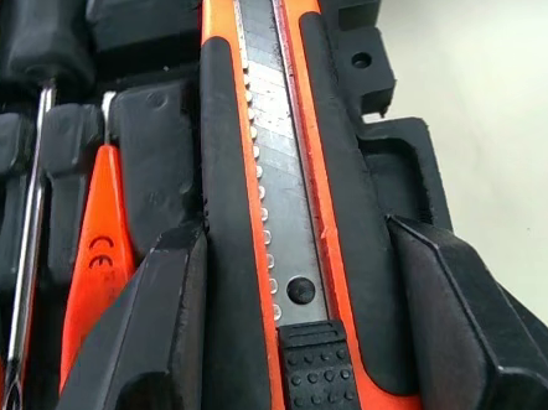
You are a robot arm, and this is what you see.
Prompt: What distance is the knife located at (256, 219) from the camera at?
Response: approx. 92 mm

Prompt: Please report the distance between the lens and point (530, 254).
Response: approx. 121 mm

Prompt: Find the distance between the slim orange tester pen located at (101, 245) and the camera.
Response: approx. 112 mm

Prompt: How far does point (260, 39) lie from the point of view of this shot?
Response: approx. 115 mm

Prompt: Work out how far point (46, 115) is from the camera's viewpoint.
Response: approx. 129 mm

Prompt: Tell me which of point (109, 250) and point (176, 13) sits nearer to the lens.
Response: point (109, 250)

